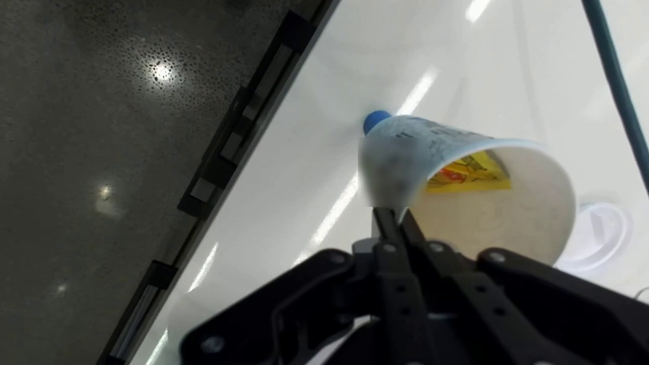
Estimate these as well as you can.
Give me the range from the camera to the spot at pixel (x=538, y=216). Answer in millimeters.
Estimated at 191 mm.
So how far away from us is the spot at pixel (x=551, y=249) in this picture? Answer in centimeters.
Approximately 18.5 cm.
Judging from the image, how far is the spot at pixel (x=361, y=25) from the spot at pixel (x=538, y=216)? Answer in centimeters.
19.9 cm or so.
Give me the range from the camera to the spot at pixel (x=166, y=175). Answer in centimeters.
Around 120.6 cm.
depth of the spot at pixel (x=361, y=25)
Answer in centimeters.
The spot at pixel (x=361, y=25) sits about 30.0 cm away.
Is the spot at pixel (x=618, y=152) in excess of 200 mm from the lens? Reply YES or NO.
YES
